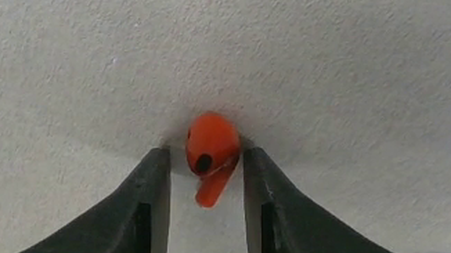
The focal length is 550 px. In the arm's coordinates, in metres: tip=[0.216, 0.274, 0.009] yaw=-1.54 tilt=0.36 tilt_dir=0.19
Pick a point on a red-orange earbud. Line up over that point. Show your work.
Red-orange earbud: at (212, 138)
Spot straight below the gripper: (207, 158)
Offset right in the image ≈ 0.001 m
Offset up in the image ≈ 0.011 m
Image right, in the arm's axes = (cos(yaw), sin(yaw)) = (cos(-1.54), sin(-1.54)) = (0.031, -1.000)
Image up, in the arm's axes = (-sin(yaw), cos(yaw)) = (1.000, 0.031)
Move = offset right * image right + offset up * image up = 0.001 * (0.031, -1.000) + 0.011 * (1.000, 0.031) = (0.011, -0.001) m
Goal = tip + move = (0.216, 0.274) + (0.011, -0.001) = (0.227, 0.273) m
Distance to move = sqrt(0.011^2 + (-0.001)^2) = 0.011 m
Lined up before the move (within 0.02 m)? 0.011 < 0.02, so yes
